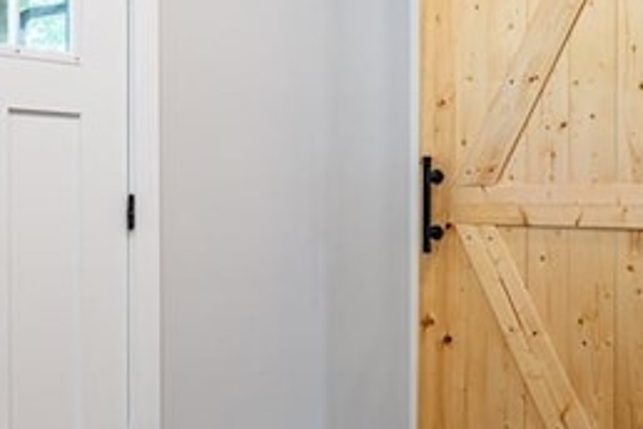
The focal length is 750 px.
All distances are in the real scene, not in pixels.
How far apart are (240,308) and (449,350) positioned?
73 cm

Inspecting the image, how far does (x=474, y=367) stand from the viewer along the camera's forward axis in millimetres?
2692

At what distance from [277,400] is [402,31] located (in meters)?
1.45

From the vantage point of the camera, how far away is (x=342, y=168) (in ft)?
10.0

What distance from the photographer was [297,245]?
297cm

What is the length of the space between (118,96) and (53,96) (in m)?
0.24

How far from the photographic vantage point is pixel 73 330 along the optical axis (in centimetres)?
218

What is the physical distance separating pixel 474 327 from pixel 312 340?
664mm

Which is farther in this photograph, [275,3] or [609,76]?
[275,3]

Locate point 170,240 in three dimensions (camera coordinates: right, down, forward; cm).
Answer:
(-51, 9, 248)

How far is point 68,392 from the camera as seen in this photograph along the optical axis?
2.17 meters

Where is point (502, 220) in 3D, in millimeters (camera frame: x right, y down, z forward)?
(553, 18, 2613)

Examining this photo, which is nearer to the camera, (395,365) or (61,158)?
(61,158)

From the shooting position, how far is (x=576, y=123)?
2.46m

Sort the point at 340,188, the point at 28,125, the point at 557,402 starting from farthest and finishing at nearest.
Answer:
the point at 340,188
the point at 557,402
the point at 28,125

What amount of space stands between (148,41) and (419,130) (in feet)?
3.36

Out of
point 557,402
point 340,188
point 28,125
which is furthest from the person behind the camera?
point 340,188

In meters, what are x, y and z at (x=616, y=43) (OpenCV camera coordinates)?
(0.81, -0.49, 2.39)

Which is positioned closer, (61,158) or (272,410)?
(61,158)

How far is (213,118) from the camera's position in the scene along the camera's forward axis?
8.60 ft

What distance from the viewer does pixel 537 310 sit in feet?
8.39

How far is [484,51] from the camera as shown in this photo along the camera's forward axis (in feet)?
8.69

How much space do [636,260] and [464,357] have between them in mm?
635
